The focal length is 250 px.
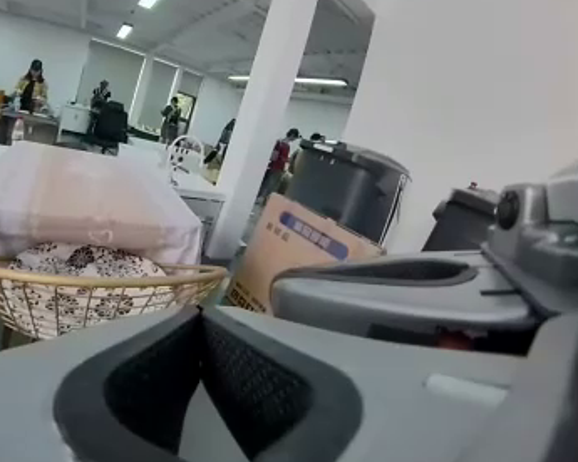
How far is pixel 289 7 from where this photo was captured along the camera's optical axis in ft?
4.240

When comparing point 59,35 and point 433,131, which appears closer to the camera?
point 433,131

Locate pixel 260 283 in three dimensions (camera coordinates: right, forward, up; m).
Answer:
(-0.145, 1.395, -0.288)

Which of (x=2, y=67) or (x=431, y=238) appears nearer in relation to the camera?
(x=431, y=238)

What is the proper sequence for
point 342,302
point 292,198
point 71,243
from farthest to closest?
point 292,198 → point 71,243 → point 342,302

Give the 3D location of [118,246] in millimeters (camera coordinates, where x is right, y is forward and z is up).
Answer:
(-410, 530, -54)

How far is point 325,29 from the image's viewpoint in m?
2.716

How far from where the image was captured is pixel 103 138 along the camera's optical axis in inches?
123.71

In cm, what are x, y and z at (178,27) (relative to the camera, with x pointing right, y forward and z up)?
(-166.4, 317.1, 349.6)

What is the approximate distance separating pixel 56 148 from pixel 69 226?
0.602 metres

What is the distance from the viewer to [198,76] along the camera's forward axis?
4.230 metres

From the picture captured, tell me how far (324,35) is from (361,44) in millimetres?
499

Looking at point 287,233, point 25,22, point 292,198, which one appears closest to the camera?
point 287,233

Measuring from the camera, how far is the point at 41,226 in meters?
0.372

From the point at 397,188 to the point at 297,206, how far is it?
60.8cm

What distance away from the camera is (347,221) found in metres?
1.370

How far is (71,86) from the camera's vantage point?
3.087 meters

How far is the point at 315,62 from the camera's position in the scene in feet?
12.580

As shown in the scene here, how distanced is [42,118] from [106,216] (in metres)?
3.169

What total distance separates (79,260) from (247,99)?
1.490 m

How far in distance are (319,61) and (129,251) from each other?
14.327 feet

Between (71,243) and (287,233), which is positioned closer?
(71,243)

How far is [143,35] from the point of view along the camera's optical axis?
3.446m
